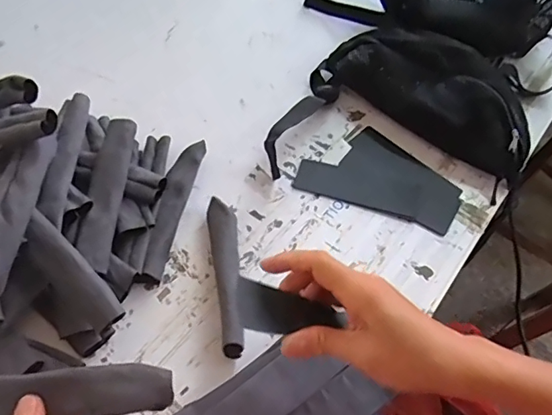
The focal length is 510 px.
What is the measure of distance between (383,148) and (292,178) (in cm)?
13.3

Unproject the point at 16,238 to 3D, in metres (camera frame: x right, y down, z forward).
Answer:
(-0.235, 0.028, 0.459)

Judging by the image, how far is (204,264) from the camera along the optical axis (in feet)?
1.818

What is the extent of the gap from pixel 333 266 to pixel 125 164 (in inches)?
12.21

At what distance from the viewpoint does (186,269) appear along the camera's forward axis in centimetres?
55.2

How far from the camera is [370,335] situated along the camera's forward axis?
34.1 cm

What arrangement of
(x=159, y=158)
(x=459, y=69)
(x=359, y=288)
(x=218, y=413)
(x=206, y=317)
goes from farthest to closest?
(x=459, y=69) → (x=159, y=158) → (x=206, y=317) → (x=218, y=413) → (x=359, y=288)

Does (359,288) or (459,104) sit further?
(459,104)

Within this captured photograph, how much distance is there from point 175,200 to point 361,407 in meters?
0.291

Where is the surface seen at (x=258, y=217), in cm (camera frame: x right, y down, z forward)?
(-2.0, 1.2, 59.2)

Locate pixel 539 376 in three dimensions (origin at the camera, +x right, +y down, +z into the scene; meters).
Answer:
(0.180, 0.115, 0.348)

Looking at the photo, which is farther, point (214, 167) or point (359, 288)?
point (214, 167)

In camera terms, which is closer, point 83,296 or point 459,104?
point 83,296

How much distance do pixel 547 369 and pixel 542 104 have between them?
48.8 centimetres

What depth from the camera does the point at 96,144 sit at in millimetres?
607

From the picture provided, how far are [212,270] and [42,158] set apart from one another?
0.209 metres

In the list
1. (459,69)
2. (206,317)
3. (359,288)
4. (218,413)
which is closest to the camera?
(359,288)

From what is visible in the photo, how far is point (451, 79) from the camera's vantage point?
62.8cm

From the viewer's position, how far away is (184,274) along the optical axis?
0.547 m

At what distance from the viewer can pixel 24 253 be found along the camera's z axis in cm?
47.8

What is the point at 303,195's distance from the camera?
0.610 meters

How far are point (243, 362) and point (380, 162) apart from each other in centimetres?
30.5

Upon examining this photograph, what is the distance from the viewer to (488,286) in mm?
1391
